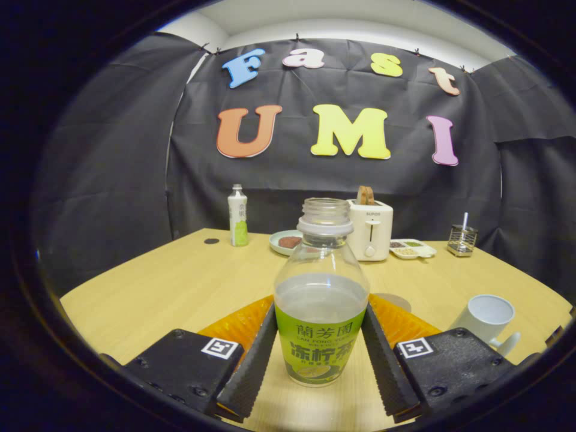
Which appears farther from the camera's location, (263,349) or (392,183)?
(392,183)

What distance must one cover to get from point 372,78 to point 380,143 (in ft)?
1.423

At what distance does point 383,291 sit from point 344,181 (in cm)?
52.6

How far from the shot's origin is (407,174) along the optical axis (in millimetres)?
668

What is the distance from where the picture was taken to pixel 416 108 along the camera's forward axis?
61.5 centimetres

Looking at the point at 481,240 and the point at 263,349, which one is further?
the point at 481,240

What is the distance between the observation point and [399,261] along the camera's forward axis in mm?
433

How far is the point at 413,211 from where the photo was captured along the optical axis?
684 mm

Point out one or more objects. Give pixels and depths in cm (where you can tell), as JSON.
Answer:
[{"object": "divided snack tray", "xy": [413, 248], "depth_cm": 49.7}, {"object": "orange ribbed coaster", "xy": [239, 324], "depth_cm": 9.7}, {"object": "clear bottle", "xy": [321, 312]}, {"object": "white toaster", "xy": [371, 231], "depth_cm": 44.1}, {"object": "metal holder", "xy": [462, 240], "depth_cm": 42.1}, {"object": "white cup", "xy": [488, 318]}]

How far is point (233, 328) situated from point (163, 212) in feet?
3.001

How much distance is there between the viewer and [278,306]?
105mm

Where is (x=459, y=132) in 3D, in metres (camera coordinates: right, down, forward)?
(0.813, -0.496, 0.576)

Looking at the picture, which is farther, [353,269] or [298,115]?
[298,115]

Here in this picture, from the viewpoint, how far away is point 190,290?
0.311 meters

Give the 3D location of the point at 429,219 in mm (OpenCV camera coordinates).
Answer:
(602, 13, 672)

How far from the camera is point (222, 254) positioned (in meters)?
0.511

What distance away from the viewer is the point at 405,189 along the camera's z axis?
2.224ft

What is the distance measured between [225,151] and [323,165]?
433 mm
